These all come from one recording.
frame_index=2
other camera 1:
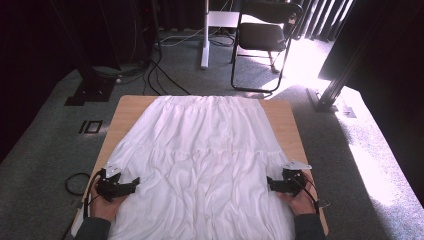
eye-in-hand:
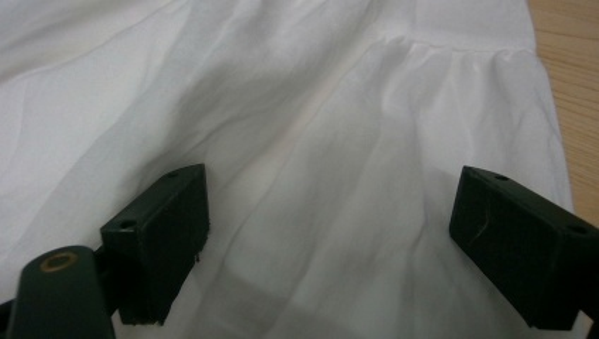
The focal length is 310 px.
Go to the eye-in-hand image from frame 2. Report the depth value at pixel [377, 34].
about 0.15 meters
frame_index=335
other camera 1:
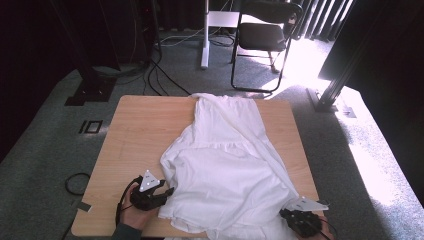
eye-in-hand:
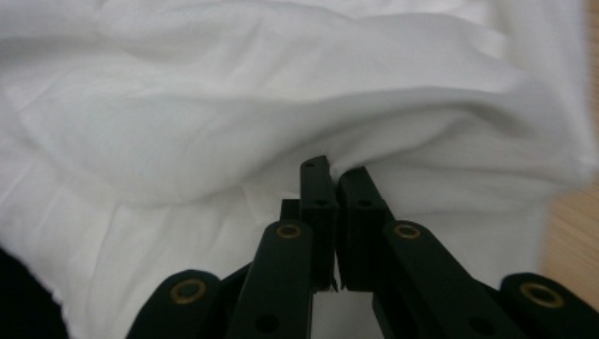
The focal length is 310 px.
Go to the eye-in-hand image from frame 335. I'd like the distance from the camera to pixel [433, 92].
about 0.12 meters
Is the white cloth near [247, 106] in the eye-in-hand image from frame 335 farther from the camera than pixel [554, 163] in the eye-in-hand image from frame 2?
yes
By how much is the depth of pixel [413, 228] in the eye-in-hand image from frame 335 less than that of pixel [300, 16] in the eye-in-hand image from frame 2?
0.08 meters
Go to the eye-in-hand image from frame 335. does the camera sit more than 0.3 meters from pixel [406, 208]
no
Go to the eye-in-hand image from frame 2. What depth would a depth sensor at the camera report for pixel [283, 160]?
about 0.11 meters
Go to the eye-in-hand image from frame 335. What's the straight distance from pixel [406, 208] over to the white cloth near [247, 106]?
about 0.08 meters
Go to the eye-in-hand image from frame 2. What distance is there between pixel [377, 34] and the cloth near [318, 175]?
about 0.09 meters
